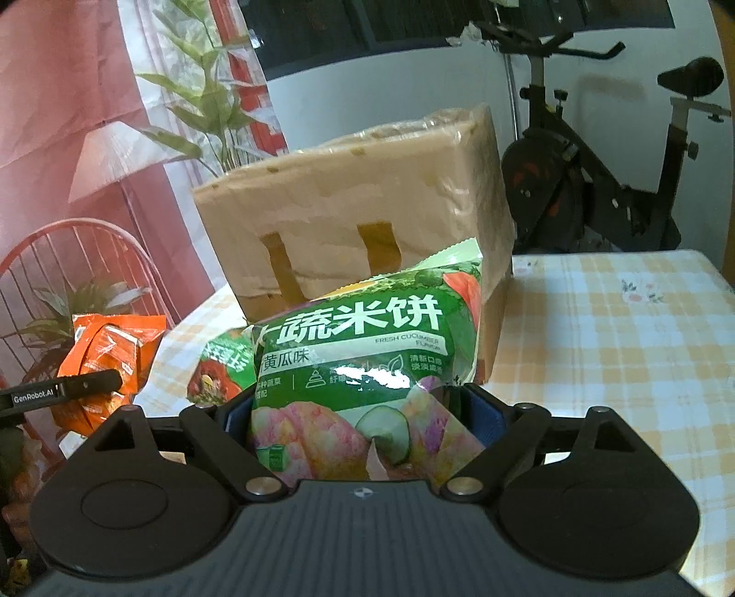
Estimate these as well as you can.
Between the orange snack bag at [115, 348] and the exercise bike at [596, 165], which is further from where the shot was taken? The exercise bike.
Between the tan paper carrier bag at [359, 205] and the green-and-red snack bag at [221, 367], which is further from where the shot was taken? The green-and-red snack bag.
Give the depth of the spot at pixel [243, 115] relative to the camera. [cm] 74.0cm.
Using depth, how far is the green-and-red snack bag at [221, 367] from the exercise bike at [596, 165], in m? 1.244m.
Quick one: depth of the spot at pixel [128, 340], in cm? 24.5cm.
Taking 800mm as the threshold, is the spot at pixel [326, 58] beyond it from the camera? Yes.
